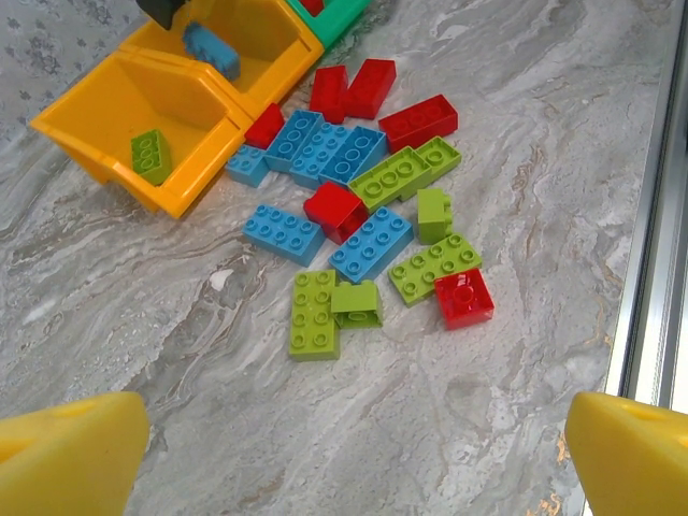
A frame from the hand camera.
* **closer one (the spot at pixel column 226, row 237, the aluminium rail near column 656, row 270):** aluminium rail near column 656, row 270
* **the spot at pixel column 109, row 283 distance from viewpoint (meters):** 0.383
* **camera depth of the spot at pixel column 529, row 498 (meters):** 0.235
* **distant one of the spot at pixel column 599, row 221, the spot at pixel column 586, row 48:** spot at pixel column 586, row 48
* **dist the aluminium rail near column 656, row 270 to the spot at pixel column 168, row 26 (meters):** 0.448
* **Euclidean distance the spot at pixel column 226, row 237 to the spot at pixel column 546, row 182 (meters):** 0.277
* **range to the spot at pixel column 168, row 26 (meters):** 0.383
